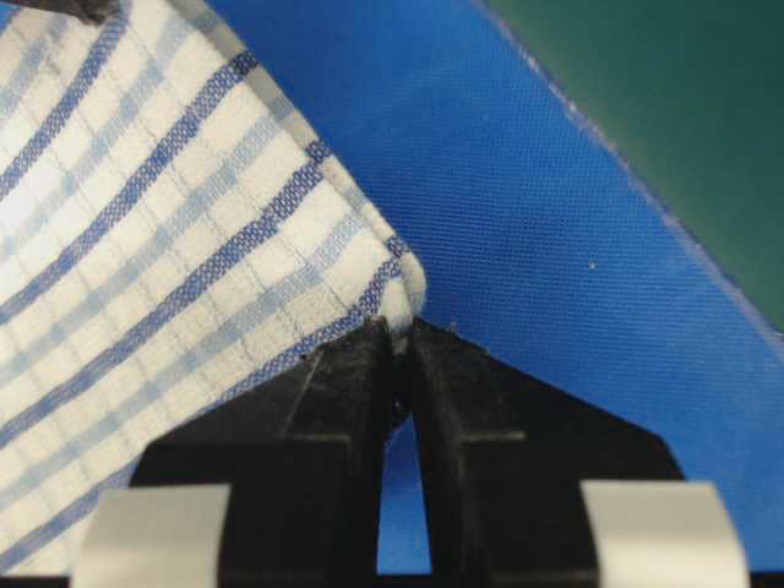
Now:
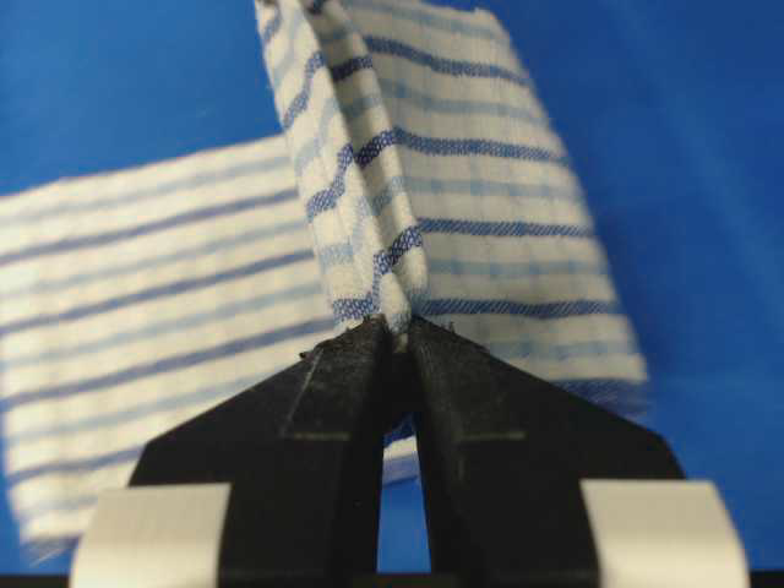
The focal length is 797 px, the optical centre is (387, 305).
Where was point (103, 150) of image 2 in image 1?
out of view
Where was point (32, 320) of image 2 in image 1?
out of view
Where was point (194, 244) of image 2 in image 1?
out of view
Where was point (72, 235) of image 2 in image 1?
out of view
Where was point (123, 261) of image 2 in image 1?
out of view
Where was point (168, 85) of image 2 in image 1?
out of view
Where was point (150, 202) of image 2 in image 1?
out of view
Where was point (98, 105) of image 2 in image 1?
out of view
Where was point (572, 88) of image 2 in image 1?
out of view
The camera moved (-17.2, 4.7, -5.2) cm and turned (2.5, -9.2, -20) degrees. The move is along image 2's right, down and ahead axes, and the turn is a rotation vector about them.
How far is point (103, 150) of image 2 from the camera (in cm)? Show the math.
In image 1: out of view, so can't triangulate
Estimated depth: about 29.6 cm
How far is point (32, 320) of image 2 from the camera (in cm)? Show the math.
In image 1: out of view, so can't triangulate
Estimated depth: about 27.7 cm
